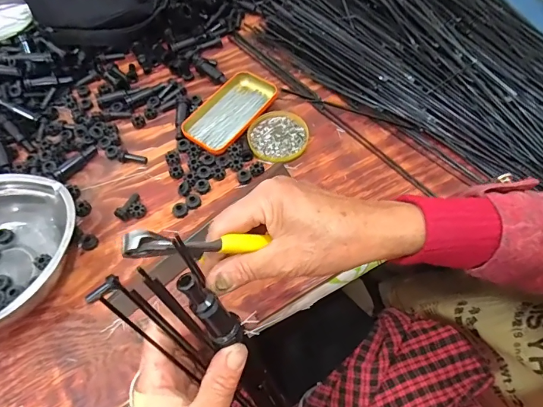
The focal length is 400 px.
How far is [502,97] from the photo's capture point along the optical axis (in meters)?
0.54

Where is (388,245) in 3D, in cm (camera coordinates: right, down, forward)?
(7.5, 2.7, 25.3)

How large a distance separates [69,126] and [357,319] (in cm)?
52.9

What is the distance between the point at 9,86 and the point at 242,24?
38.3 cm

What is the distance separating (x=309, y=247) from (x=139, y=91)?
1.540 feet

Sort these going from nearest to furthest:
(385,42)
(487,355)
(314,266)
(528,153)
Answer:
(314,266), (528,153), (385,42), (487,355)

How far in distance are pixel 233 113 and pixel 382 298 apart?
32.26 inches

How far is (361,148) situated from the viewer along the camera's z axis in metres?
0.55

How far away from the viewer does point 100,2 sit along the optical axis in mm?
636

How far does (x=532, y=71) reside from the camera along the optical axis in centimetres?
54.8

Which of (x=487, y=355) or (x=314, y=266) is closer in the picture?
(x=314, y=266)

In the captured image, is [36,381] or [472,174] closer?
[36,381]

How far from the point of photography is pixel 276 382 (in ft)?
2.18

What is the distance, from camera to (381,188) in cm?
51.2

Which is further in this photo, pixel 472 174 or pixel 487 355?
pixel 487 355

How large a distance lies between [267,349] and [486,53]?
1.866ft

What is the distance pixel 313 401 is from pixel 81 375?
313 mm

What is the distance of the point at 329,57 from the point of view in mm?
618

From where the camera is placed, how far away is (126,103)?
59.9cm

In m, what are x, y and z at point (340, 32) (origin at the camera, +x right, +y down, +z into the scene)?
(0.109, -0.269, 0.621)

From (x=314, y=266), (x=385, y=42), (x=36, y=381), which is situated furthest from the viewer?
(x=385, y=42)

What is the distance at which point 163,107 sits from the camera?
0.60 meters

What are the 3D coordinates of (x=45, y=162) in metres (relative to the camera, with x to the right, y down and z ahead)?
(-0.318, -0.058, 0.557)
